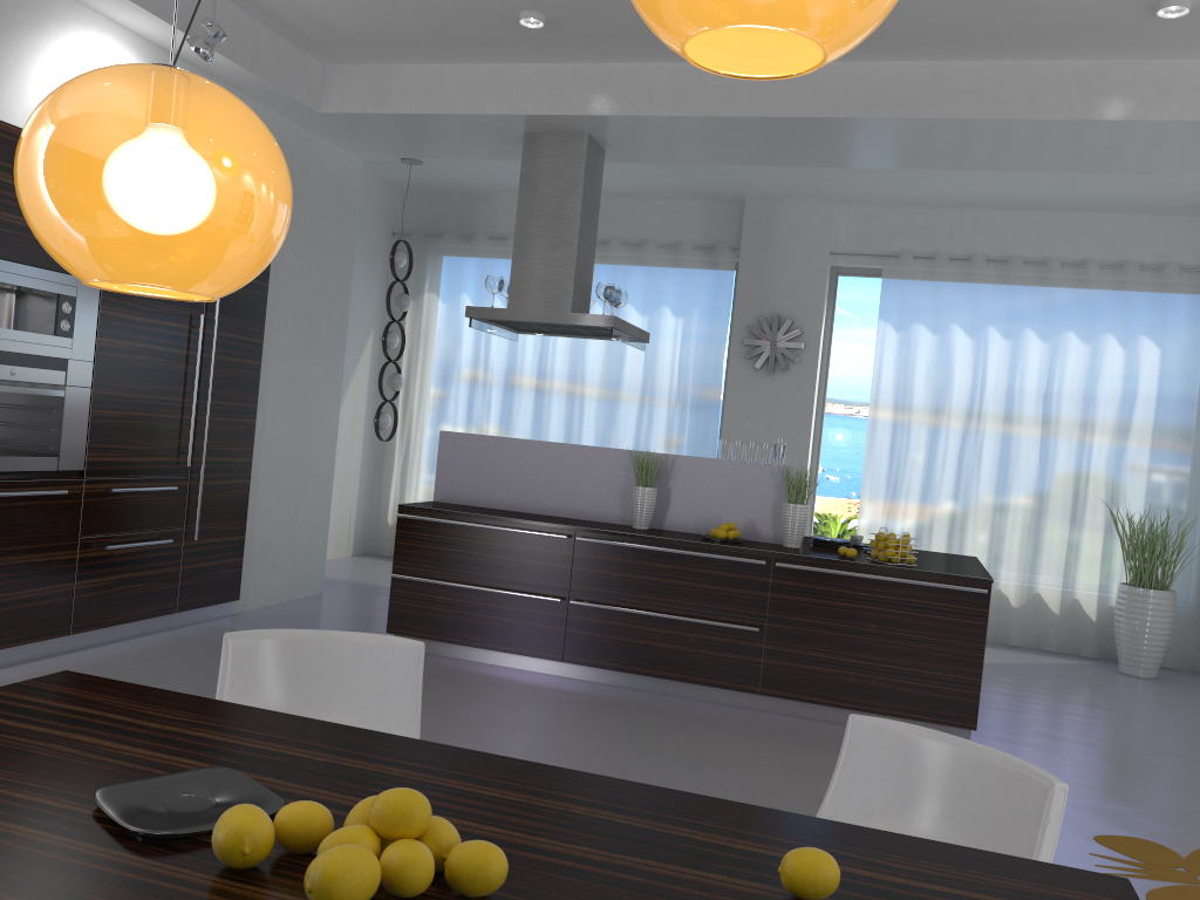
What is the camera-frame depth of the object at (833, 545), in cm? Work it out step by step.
Opposite edges: (811, 543), (850, 546)
Actual span parallel to the image plane ≈ 23.0 cm
Apparent span = sqrt((850 - 811)^2 + (546 - 543)^2) = 39 px
Focal length ≈ 1040 px
Distance from the camera = focal length * actual span / apparent span = 1040 * 23.0 / 39 = 613.3 cm
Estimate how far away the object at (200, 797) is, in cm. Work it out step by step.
Opposite edges: (110, 817), (268, 789)
Actual span parallel to the image plane ≈ 23.7 cm
Apparent span = sqrt((268 - 110)^2 + (817 - 789)^2) = 160 px
Distance from the camera = focal length * actual span / apparent span = 1040 * 23.7 / 160 = 154.1 cm
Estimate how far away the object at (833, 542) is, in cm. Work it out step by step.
Opposite edges: (811, 542), (851, 542)
Actual span parallel to the image plane ≈ 23.4 cm
Apparent span = 851 - 811 = 40 px
Distance from the camera = focal length * actual span / apparent span = 1040 * 23.4 / 40 = 608.4 cm
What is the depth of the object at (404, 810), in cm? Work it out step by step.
Opposite edges: (370, 813), (432, 813)
Actual span parallel to the image plane ≈ 8.2 cm
Apparent span = 432 - 370 = 62 px
Distance from the camera = focal length * actual span / apparent span = 1040 * 8.2 / 62 = 137.5 cm
